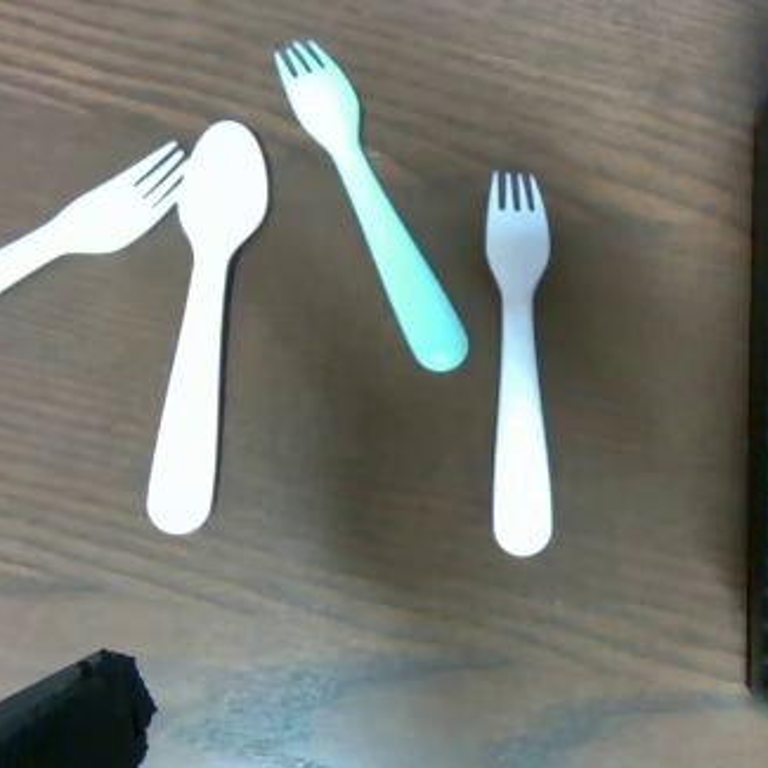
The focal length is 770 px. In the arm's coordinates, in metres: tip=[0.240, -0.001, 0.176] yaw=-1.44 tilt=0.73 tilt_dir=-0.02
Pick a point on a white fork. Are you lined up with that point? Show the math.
White fork: at (518, 235)
Where the gripper would land, going straight down: (421, 654)
Offset right in the picture ≈ 0.034 m
Offset up in the picture ≈ 0.165 m
Picture right, in the arm's axes = (cos(yaw), sin(yaw)) = (cos(-1.44), sin(-1.44)) = (0.130, -0.991)
Picture up, in the arm's axes = (-sin(yaw), cos(yaw)) = (0.991, 0.130)
Move = offset right * picture right + offset up * picture up = 0.034 * (0.130, -0.991) + 0.165 * (0.991, 0.130) = (0.168, -0.012) m
Target = tip + move = (0.240, -0.001) + (0.168, -0.012) = (0.408, -0.013) m
Length of the move = sqrt(0.168^2 + (-0.012)^2) = 0.168 m
Lined up (within 0.02 m)? 0.168 >= 0.02, so no
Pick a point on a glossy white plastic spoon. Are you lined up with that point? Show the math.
Glossy white plastic spoon: at (223, 197)
Where the gripper would land, going straight down: (421, 654)
Offset right in the picture ≈ -0.084 m
Offset up in the picture ≈ 0.173 m
Picture right, in the arm's axes = (cos(yaw), sin(yaw)) = (cos(-1.44), sin(-1.44)) = (0.130, -0.991)
Picture up, in the arm's axes = (-sin(yaw), cos(yaw)) = (0.991, 0.130)
Move = offset right * picture right + offset up * picture up = -0.084 * (0.130, -0.991) + 0.173 * (0.991, 0.130) = (0.161, 0.106) m
Target = tip + move = (0.240, -0.001) + (0.161, 0.106) = (0.401, 0.105) m
Length of the move = sqrt(0.161^2 + 0.106^2) = 0.193 m
Lined up (within 0.02 m)? 0.193 >= 0.02, so no
